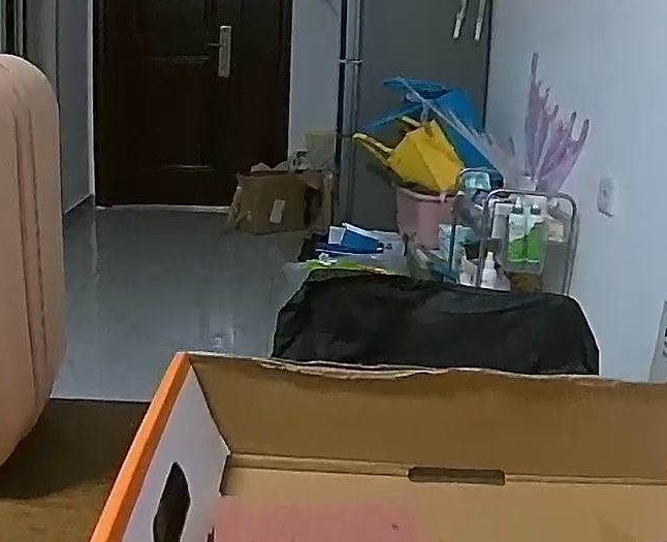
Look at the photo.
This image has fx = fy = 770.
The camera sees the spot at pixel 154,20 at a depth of 4.37 m.
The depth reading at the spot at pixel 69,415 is 0.48 m.
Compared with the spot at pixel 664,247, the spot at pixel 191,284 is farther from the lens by 1.76 m.
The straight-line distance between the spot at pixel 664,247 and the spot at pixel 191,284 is 2.17 m.
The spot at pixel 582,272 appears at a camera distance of 1.88 m.
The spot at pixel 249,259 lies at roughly 3.64 m from the camera.
